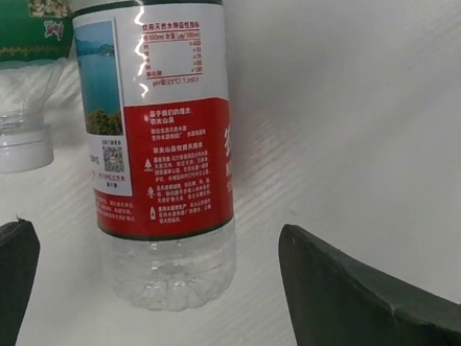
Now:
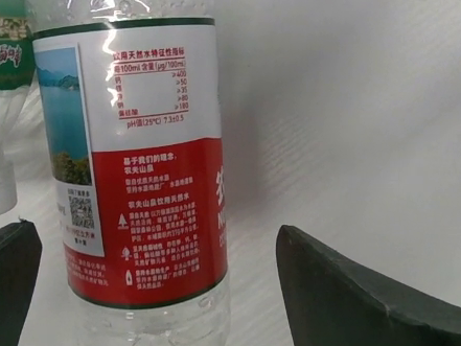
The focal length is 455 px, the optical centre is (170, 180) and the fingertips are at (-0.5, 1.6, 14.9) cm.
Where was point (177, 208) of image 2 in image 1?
[193, 154]
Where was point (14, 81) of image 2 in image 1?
[56, 52]
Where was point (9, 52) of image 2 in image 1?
[54, 27]
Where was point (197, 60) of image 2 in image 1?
[209, 32]
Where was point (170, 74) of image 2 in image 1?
[188, 43]
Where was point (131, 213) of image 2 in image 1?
[155, 158]
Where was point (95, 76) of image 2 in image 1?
[127, 44]
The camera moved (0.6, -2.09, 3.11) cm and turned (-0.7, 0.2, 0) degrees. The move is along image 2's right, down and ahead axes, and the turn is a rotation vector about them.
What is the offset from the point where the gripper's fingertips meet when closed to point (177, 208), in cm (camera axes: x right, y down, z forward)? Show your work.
In image 1: (193, 154)
Lens distortion: small
With the camera's turn undone = (193, 154) rotated by (0.7, -0.2, 0) degrees = (191, 148)
Disparity in y = 148 - 208 = -60 px
Pixels from centre = 148 - 180 = -32 px
Depth = (focal length × move down - pixels from centre × move ahead) / disparity = (455 × (-2.09) - (-32) × 3.11) / (-60) = (-950.95 - (-99.52)) / (-60) = -851.43 / (-60) = 14.2 cm
Right of the camera = (x - centre x) × depth / focal length = (177 - 170) × 14.2 / 455 = 0.2 cm
Down from the camera = (y - centre y) × depth / focal length = (208 - 180) × 14.2 / 455 = 0.9 cm
Offset = (right, down, depth) - fingertips = (0.2, 0.9, 14.2) - (-0.5, 1.6, 14.9) = (0.7, -0.7, -0.7) cm
Would the fingertips close on that exact spot? maybe
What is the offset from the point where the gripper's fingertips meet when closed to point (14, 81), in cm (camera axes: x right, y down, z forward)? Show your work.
In image 1: (56, 52)
Lens distortion: small
With the camera's turn undone = (56, 52) rotated by (0.7, -0.2, 0) degrees = (54, 46)
Disparity in x = 54 - 14 = 40 px
Pixels from centre = 54 - 170 = -116 px
Depth = (focal length × move right - pixels from centre × move ahead) / disparity = (455 × 0.6 - (-116) × 3.11) / 40 = (273 - (-360.76)) / 40 = 633.76 / 40 = 15.8 cm
Right of the camera = (x - centre x) × depth / focal length = (14 - 170) × 15.8 / 455 = -5.4 cm
Down from the camera = (y - centre y) × depth / focal length = (81 - 180) × 15.8 / 455 = -3.4 cm
Offset = (right, down, depth) - fingertips = (-5.4, -3.4, 15.8) - (-0.5, 1.6, 14.9) = (-4.9, -5.0, 0.9) cm
Would the fingertips close on that exact spot? no
